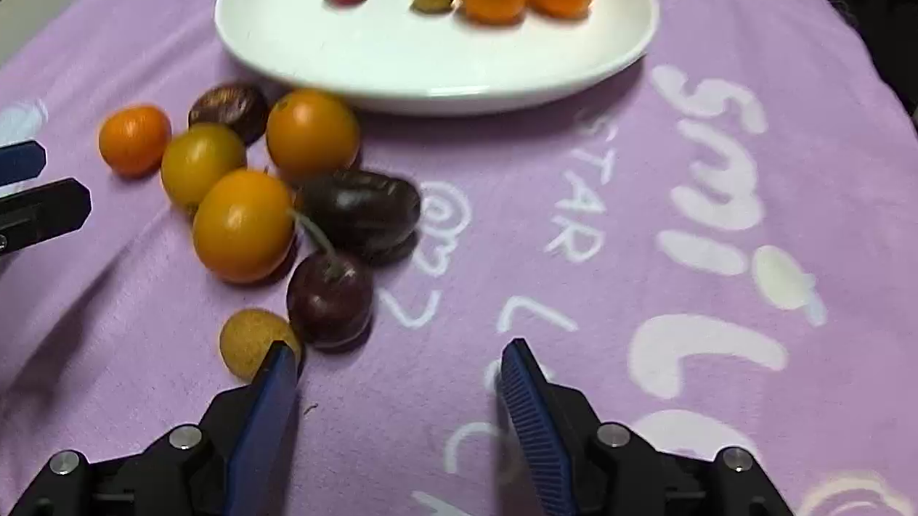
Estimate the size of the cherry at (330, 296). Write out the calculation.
True size ≈ 3.2 cm
Edge pixels: (325, 352), (335, 250)
Apparent size = √((335 - 325)² + (352 - 250)²) = 102 px
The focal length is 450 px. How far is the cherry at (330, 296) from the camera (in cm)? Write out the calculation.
Distance from the camera = focal length × true size / apparent size = 450 × 3.2 / 102 = 14.1 cm
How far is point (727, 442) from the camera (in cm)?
10.8
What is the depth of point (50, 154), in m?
0.20
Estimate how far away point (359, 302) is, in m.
0.13
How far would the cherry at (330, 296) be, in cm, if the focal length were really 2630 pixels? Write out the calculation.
Distance from the camera = focal length × true size / apparent size = 2630 × 3.2 / 102 = 82.5 cm
